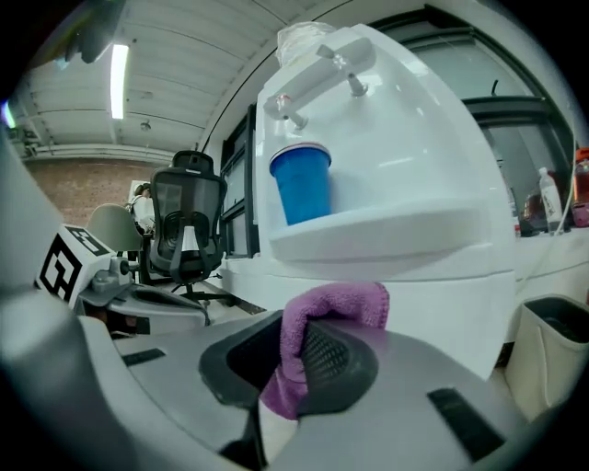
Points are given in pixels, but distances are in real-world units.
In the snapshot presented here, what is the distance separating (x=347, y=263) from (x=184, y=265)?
907 mm

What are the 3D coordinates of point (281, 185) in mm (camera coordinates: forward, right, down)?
(138, -15, -57)

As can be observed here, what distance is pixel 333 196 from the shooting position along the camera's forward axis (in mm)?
165

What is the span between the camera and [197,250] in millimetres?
744

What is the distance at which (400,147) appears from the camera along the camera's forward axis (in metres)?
0.11

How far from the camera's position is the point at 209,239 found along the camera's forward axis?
90.3 centimetres

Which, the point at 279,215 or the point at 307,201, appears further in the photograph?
the point at 279,215

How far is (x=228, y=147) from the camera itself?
209.9cm

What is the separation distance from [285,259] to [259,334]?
0.11 meters

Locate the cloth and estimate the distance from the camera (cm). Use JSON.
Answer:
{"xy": [324, 299], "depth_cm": 8.1}

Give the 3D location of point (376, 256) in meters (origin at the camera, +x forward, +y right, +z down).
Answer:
(0.101, 0.064, 0.012)

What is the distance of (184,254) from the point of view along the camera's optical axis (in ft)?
2.25

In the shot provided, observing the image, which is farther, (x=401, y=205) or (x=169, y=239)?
(x=169, y=239)

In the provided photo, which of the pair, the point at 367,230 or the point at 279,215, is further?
the point at 279,215

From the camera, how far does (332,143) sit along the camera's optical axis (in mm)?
164

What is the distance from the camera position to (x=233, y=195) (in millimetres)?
1791

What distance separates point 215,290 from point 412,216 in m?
1.73

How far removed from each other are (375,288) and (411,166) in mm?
124
